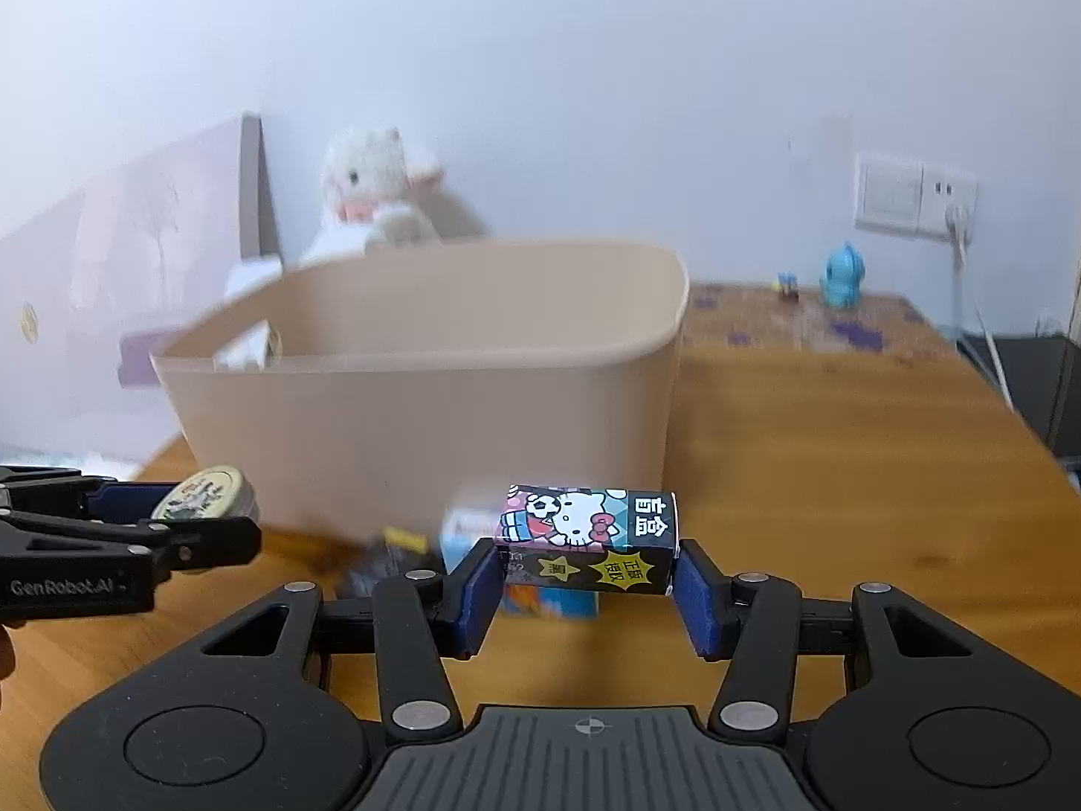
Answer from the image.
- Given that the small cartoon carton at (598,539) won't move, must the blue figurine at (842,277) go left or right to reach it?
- left
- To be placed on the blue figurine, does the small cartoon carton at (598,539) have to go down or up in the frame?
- up
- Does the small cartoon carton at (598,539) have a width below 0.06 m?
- yes
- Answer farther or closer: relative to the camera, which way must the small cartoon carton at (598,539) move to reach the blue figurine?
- farther
